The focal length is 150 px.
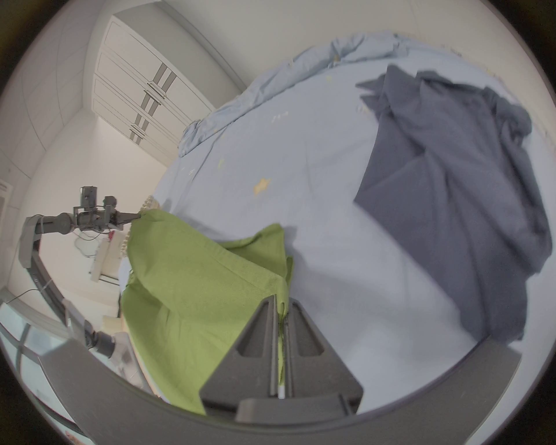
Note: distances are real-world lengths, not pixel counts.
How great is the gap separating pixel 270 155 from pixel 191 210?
238 mm

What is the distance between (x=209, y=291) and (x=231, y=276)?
35 mm

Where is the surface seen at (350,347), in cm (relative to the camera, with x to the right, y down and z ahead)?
(5.8, 10.0, 9.1)

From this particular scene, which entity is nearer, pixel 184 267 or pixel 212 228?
pixel 184 267

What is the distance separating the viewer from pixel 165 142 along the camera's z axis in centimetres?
144.6

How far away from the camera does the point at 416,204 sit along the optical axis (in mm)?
102

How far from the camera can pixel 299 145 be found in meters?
0.24

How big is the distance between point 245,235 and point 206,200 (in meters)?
0.18

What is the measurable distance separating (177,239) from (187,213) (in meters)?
0.16

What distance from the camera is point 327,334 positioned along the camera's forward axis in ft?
0.34

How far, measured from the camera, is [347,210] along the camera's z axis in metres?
0.15

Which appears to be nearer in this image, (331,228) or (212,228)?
(331,228)

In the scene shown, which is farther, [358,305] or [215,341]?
[215,341]

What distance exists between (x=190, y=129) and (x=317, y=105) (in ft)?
3.60

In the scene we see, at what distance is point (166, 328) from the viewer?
18.7cm

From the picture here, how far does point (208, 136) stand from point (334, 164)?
0.76 metres

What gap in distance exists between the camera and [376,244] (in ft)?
0.39

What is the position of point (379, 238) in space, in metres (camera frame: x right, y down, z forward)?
(0.091, 0.015, 0.119)

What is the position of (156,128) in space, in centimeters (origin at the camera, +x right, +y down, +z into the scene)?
(-139.3, -107.0, 124.0)

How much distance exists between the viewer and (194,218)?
317 millimetres

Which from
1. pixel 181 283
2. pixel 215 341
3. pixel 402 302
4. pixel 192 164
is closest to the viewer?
pixel 402 302

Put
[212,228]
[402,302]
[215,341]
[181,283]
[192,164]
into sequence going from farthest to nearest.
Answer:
[192,164]
[212,228]
[181,283]
[215,341]
[402,302]

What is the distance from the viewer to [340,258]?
5.11 inches
